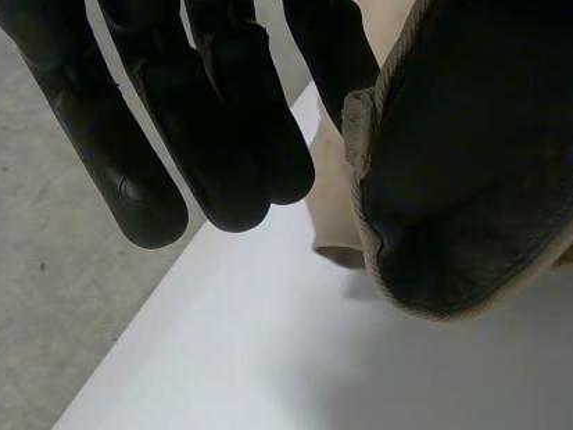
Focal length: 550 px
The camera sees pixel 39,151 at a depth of 20.5 inches.
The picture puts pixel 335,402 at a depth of 9.2 inches.
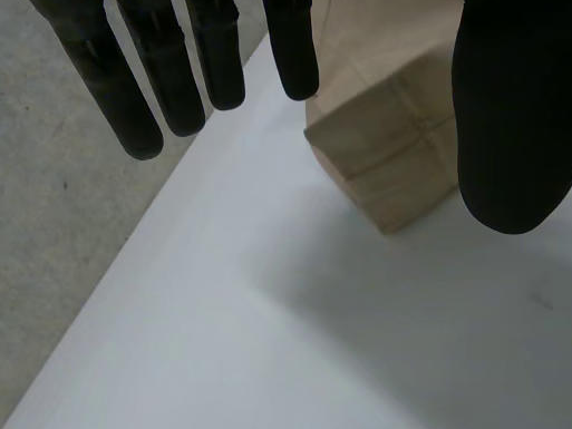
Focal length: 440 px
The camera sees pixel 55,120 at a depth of 20.3 inches.
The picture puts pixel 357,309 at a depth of 9.0 inches.
